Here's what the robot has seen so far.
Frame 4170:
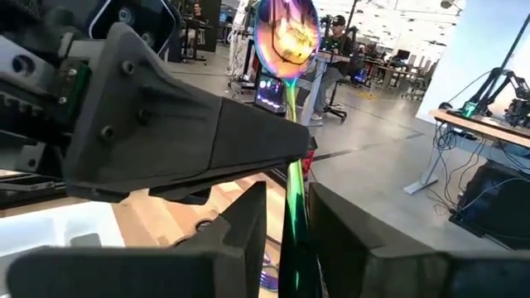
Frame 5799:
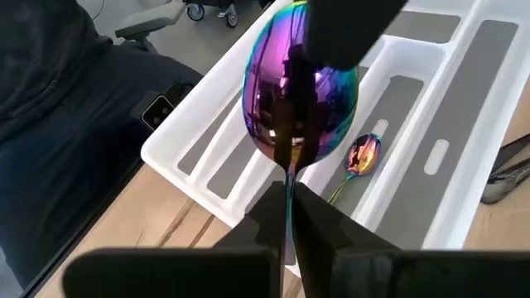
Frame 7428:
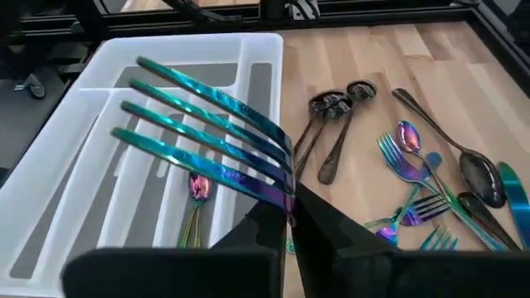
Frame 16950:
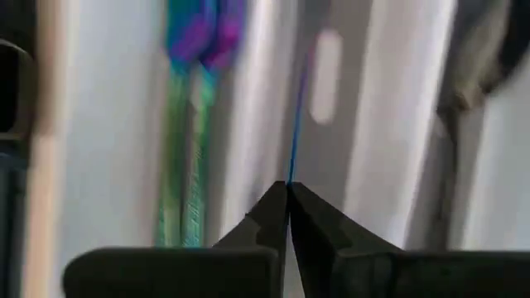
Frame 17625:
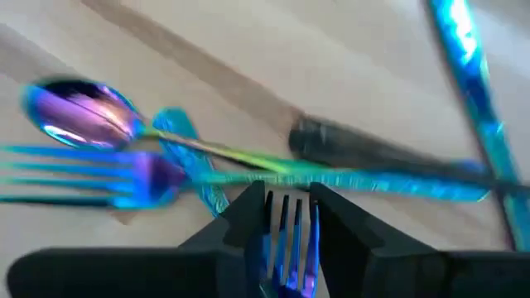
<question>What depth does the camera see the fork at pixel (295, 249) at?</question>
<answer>11.5 cm</answer>
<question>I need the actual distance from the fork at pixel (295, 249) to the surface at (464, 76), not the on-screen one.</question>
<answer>12.6 cm</answer>
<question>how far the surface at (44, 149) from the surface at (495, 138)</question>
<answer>21.4 cm</answer>
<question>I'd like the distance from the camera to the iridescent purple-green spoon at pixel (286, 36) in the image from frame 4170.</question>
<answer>12.2 cm</answer>
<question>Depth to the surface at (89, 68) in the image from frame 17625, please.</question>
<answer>13.2 cm</answer>
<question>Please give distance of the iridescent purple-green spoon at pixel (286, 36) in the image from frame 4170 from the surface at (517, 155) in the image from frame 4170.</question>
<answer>255.1 cm</answer>
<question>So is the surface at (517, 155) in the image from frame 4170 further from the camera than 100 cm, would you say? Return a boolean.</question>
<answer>true</answer>
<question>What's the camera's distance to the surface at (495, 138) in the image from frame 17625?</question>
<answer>13.2 cm</answer>
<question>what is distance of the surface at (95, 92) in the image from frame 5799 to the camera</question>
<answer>63.5 cm</answer>
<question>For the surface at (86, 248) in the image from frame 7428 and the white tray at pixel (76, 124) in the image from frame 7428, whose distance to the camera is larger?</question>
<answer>the white tray at pixel (76, 124) in the image from frame 7428</answer>
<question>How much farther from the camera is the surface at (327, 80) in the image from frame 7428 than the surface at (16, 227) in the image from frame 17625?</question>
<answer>32.1 cm</answer>
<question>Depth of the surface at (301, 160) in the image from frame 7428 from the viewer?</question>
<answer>34.2 cm</answer>
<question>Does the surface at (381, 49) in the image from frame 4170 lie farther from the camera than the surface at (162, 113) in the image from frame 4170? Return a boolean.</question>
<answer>true</answer>
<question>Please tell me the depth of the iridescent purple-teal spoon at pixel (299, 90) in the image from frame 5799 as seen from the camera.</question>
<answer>8.4 cm</answer>
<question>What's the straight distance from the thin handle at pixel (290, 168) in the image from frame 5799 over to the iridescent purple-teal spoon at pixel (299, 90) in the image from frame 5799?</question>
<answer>2.9 cm</answer>
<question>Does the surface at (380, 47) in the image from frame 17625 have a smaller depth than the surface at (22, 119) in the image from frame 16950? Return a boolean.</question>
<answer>false</answer>
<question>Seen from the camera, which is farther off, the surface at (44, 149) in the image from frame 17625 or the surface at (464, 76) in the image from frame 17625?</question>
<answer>the surface at (464, 76) in the image from frame 17625</answer>
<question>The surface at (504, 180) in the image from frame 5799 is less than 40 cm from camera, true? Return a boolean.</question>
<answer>true</answer>
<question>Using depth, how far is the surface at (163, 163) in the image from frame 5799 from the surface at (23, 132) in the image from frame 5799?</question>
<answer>50.0 cm</answer>
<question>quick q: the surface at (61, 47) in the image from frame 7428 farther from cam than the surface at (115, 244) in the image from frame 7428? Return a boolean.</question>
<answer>true</answer>
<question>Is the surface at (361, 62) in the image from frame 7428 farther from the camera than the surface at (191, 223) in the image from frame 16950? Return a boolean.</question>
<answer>true</answer>
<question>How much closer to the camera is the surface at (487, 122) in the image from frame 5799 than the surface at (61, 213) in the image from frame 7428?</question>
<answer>5.5 cm</answer>
